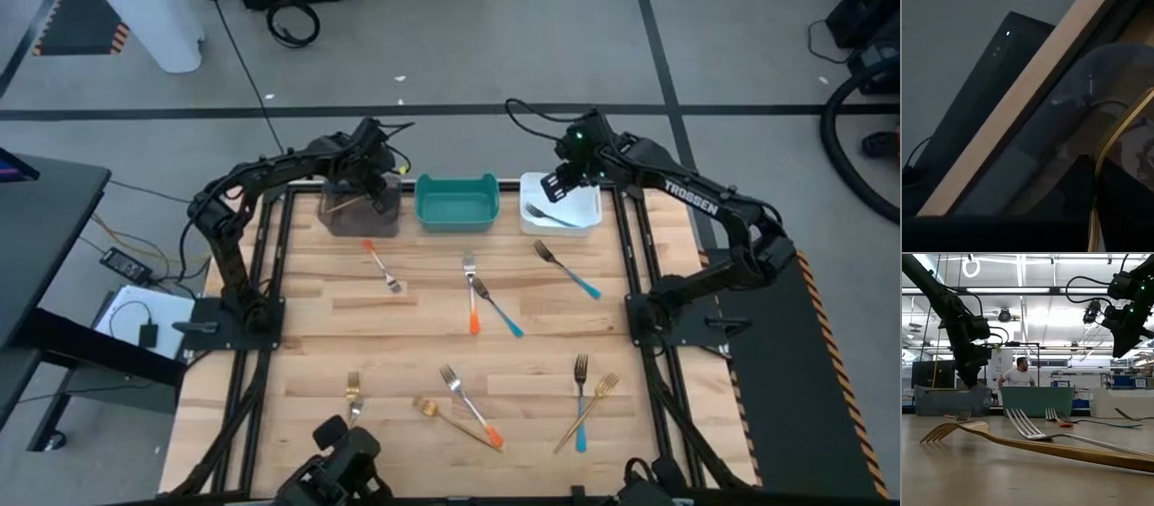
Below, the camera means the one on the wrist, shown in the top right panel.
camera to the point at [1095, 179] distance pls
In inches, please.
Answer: 3.5
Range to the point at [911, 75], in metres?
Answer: 1.205
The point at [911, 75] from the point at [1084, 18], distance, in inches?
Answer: 46.5
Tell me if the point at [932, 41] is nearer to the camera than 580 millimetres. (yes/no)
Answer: no
